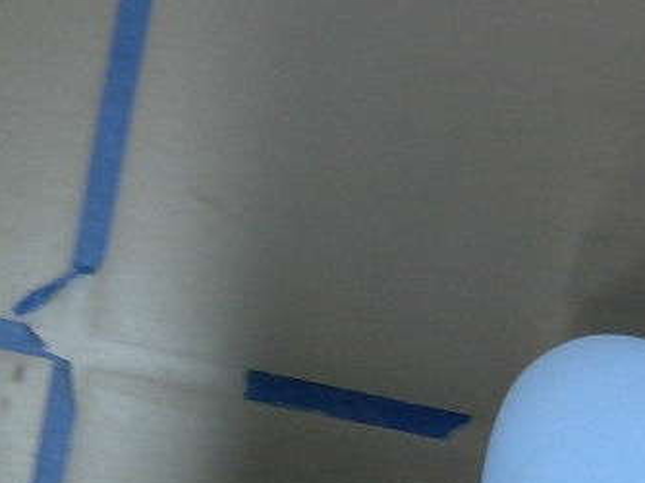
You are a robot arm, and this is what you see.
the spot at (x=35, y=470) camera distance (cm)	30.0
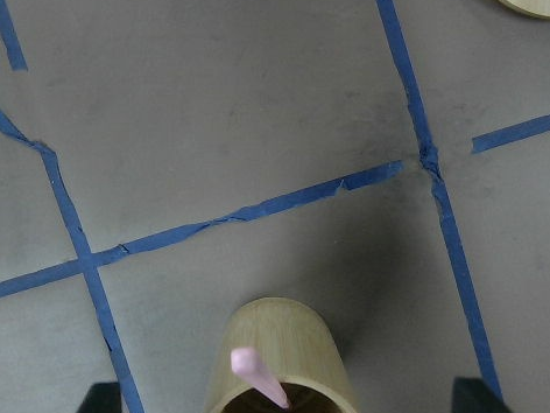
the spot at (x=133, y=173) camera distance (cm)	35.3
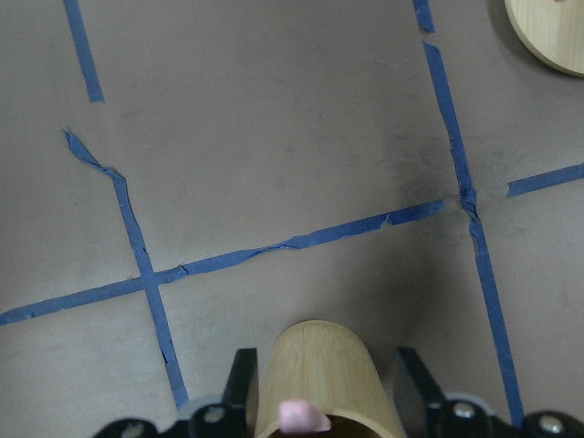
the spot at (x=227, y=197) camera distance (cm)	30.4
